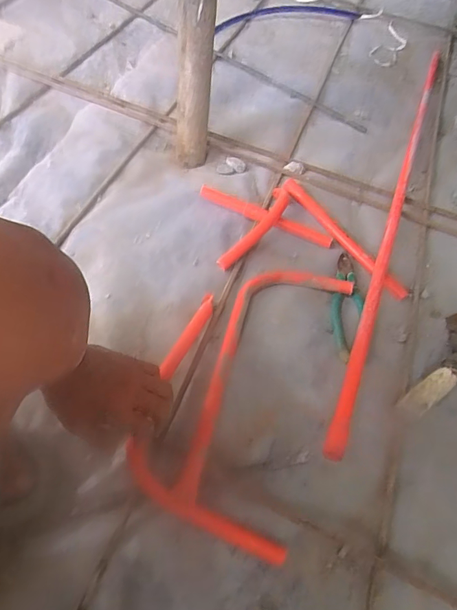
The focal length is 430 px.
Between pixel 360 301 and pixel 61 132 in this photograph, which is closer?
pixel 360 301

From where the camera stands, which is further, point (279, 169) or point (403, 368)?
point (279, 169)

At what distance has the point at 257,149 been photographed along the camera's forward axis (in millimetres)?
906

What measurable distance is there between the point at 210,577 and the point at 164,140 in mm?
808

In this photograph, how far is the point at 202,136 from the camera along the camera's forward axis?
32.91 inches

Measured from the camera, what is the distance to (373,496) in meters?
0.521

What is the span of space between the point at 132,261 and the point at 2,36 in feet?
3.086

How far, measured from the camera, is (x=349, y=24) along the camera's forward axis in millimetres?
1332

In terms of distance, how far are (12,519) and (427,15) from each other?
2051 millimetres

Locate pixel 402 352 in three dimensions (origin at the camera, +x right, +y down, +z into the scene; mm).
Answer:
(267, 73, 657)

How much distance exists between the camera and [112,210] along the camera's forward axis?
2.636ft

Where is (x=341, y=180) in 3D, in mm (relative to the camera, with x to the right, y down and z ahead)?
(233, -256, 885)

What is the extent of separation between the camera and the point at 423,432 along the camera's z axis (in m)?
0.572

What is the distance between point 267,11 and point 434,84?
54.0 centimetres

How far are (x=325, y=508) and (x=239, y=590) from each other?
132 millimetres

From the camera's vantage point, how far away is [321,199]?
2.822ft

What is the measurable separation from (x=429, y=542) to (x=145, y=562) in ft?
1.069

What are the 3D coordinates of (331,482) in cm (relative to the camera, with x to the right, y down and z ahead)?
(12.8, 22.0, 53.1)

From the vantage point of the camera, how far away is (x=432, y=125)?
3.436 feet

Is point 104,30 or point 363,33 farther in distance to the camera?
point 363,33

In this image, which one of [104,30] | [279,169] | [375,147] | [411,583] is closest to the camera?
[411,583]

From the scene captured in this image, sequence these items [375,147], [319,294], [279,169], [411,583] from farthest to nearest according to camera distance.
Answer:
[375,147] → [279,169] → [319,294] → [411,583]

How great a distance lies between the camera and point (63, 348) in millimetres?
228
